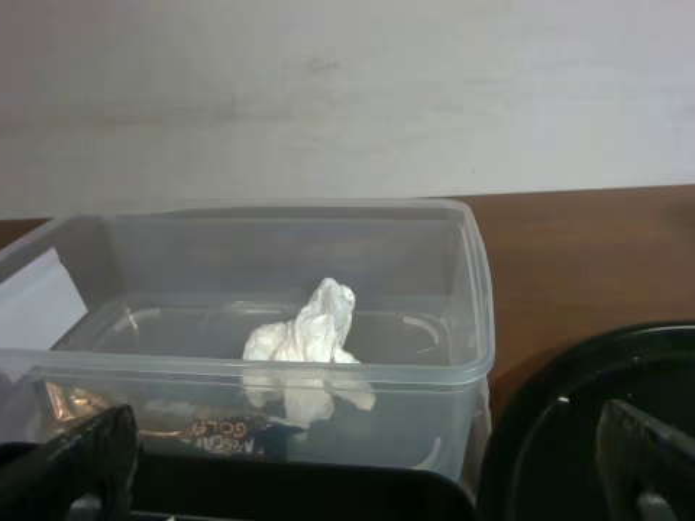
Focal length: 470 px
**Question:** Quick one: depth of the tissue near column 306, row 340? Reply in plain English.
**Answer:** The camera sees the tissue near column 306, row 340 at a depth of 12.5 inches.

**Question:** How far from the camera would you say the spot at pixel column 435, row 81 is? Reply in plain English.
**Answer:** Measured from the camera, the spot at pixel column 435, row 81 is 21.8 inches away.

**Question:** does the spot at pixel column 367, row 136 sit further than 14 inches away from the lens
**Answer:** yes

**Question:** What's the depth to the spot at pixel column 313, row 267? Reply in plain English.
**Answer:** From the lens, the spot at pixel column 313, row 267 is about 15.8 inches away.

